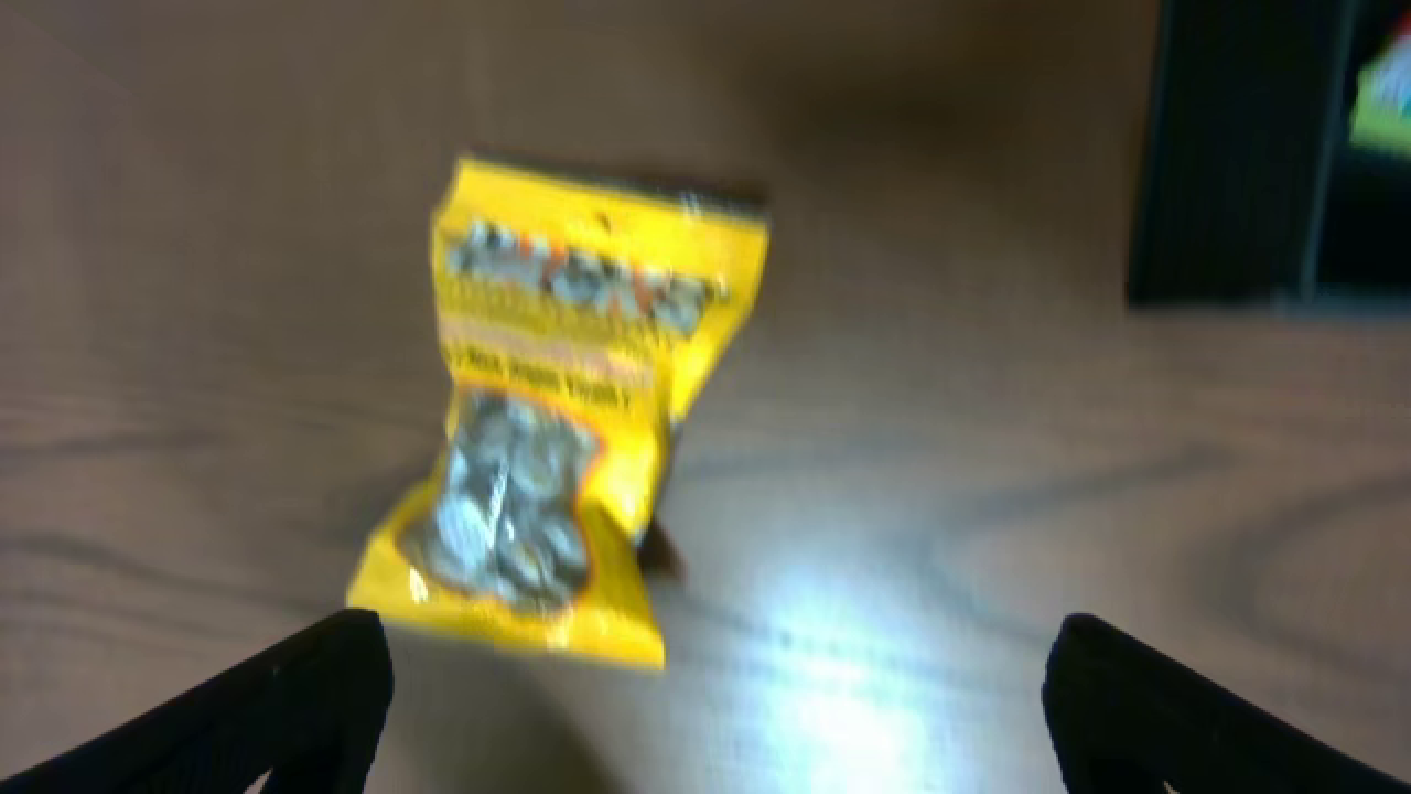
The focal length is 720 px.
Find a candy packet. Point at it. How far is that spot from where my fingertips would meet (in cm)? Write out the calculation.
Where the fingertips would meet: at (704, 651), depth ≈ 9.5 cm
Candy packet: at (596, 274), depth ≈ 22.2 cm
Ahead = object depth - fingertip depth = 22.2 - 9.5 = 12.7 cm
Right of the fingertips ≈ -3.5 cm
Down from the fingertips ≈ -7.2 cm
Distance = sqrt(ahead^2 + right^2 + down^2) = sqrt(12.7^2 + (-3.5)^2 + (-7.2)^2) = 15.0 cm
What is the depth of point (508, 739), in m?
0.277
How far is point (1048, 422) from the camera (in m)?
0.229
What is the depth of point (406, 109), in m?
0.255
